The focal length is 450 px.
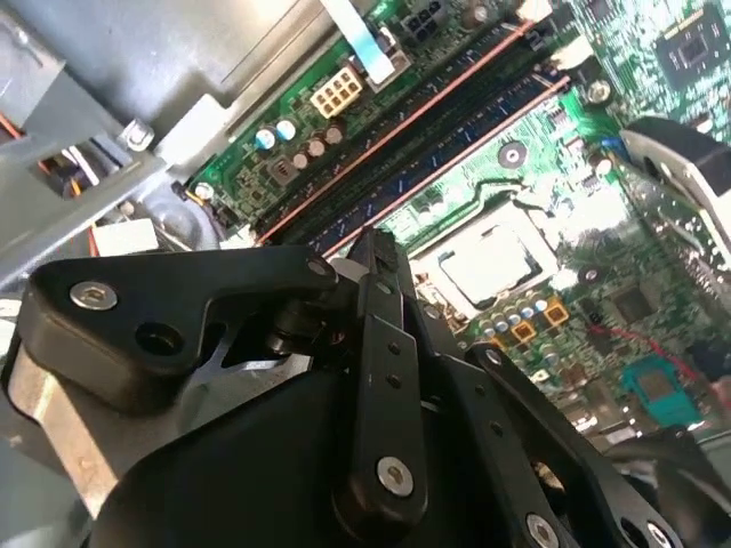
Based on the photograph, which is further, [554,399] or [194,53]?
[554,399]

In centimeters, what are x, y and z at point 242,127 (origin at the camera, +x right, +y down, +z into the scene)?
(-5.5, -6.6, 20.3)

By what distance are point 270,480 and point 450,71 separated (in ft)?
0.500

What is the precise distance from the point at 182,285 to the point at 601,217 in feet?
0.624

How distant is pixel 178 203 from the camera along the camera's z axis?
229 millimetres

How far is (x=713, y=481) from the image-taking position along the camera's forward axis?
0.590ft

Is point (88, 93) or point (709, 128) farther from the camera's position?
point (88, 93)

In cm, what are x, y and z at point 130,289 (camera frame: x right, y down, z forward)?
(-3.8, 0.3, 7.4)

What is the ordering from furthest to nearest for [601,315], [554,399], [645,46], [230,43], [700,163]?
[554,399] > [601,315] > [230,43] > [645,46] > [700,163]

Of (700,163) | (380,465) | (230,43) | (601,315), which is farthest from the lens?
(601,315)

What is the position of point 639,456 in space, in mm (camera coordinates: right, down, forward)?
(126, 84, 205)

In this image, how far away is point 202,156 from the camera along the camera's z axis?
0.695 feet

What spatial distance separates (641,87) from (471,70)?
0.078 metres

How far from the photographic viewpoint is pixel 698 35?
16.5 centimetres

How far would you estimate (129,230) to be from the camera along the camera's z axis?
0.197m

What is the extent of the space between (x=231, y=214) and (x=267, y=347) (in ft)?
0.418

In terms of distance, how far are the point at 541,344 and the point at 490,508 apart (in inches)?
7.75

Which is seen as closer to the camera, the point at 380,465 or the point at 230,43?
the point at 380,465

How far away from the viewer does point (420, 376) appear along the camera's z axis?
4.11 inches

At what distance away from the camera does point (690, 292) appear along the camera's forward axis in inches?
8.78

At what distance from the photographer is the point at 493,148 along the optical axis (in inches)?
7.57

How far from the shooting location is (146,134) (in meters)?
0.192

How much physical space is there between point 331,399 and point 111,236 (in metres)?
0.161
